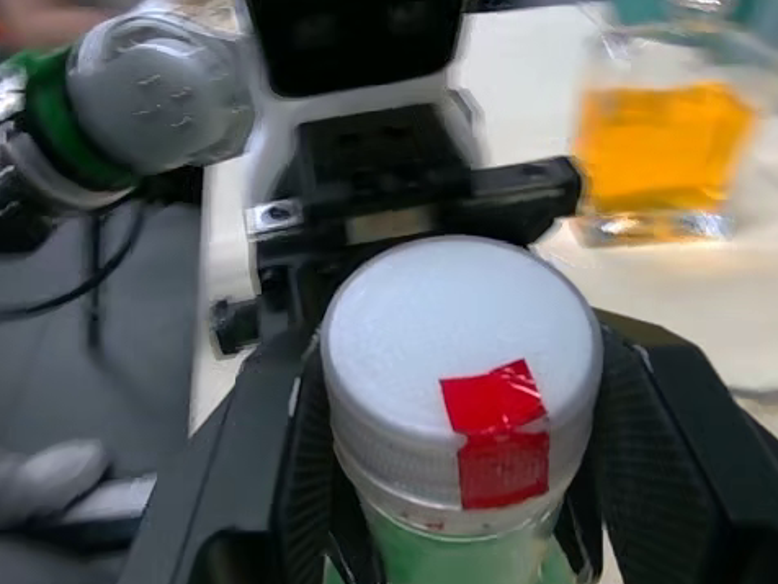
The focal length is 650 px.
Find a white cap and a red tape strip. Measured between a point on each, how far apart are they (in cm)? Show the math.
White cap: at (442, 309), depth ≈ 8.2 cm
Red tape strip: at (502, 458), depth ≈ 7.2 cm
Offset in the image plane ≈ 1.7 cm
Depth offset = 8.2 - 7.2 = 1.0 cm
Total distance = √(offset in the image plane² + depth offset²) = √(1.7² + 1.0²) = 2.0 cm
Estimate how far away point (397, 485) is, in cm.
7.7
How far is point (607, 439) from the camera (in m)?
0.08
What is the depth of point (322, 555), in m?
0.08
